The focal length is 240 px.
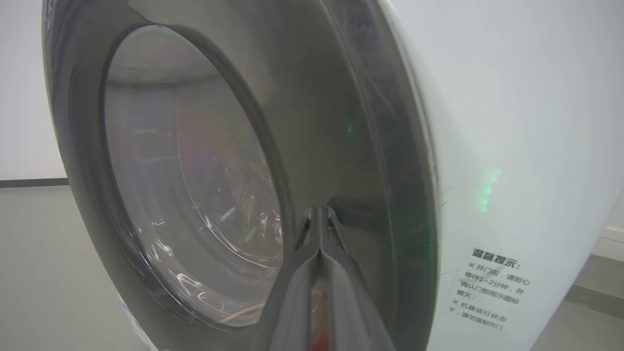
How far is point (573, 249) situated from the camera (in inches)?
4.46

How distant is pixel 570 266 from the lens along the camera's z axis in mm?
116

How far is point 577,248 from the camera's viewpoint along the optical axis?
0.112 meters
